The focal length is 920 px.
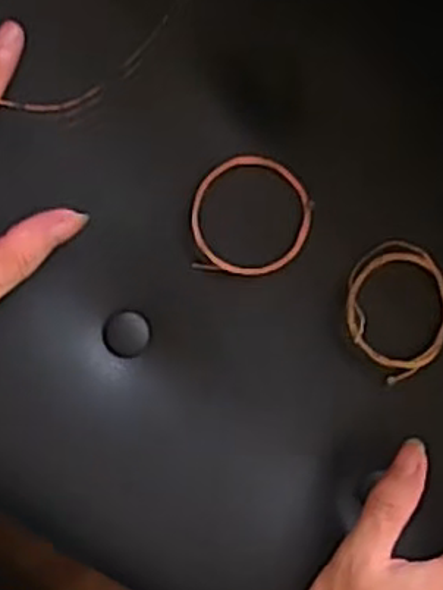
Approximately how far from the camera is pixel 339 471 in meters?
0.459

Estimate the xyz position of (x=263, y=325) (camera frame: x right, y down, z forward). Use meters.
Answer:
(0.019, 0.015, 0.432)

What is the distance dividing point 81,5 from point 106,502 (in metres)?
0.230

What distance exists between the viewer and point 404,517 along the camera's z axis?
1.393 ft

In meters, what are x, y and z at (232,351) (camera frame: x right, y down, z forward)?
(0.005, 0.027, 0.430)

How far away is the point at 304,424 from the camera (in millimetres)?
439

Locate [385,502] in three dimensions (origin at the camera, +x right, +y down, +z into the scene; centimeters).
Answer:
(7.6, 9.7, 42.3)

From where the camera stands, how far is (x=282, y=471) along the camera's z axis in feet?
1.430

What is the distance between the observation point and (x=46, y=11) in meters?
0.433

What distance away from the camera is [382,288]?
17.12 inches

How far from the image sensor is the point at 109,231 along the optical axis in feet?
1.369

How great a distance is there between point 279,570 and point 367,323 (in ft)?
0.414

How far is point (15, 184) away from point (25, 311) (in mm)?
56

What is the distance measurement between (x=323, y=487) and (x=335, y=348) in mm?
69

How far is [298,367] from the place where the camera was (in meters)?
0.437

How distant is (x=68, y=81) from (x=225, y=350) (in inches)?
5.60

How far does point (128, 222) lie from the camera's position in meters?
0.417
